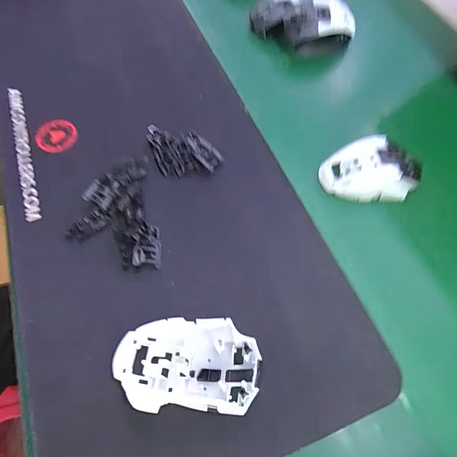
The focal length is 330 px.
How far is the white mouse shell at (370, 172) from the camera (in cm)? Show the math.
Endpoints: (318, 168), (421, 168)
Physical span ≈ 11.9 cm
Span in the image = 421 − 318 = 103 px
Distance = focal length × physical span ÷ span in the image = 330 × 11.9 ÷ 103 = 38.1 cm
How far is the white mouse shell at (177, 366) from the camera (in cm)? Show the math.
Endpoints: (111, 364), (259, 367)
Physical span ≈ 12.1 cm
Span in the image = √((259 − 111)² + (367 − 364)²) = 148 px
Distance = focal length × physical span ÷ span in the image = 330 × 12.1 ÷ 148 = 27.0 cm
